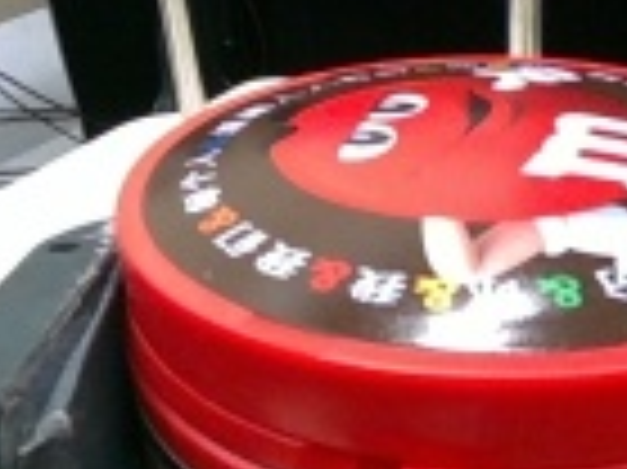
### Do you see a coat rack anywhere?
no

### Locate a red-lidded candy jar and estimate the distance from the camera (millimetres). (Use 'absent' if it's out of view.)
(498, 344), 65 millimeters

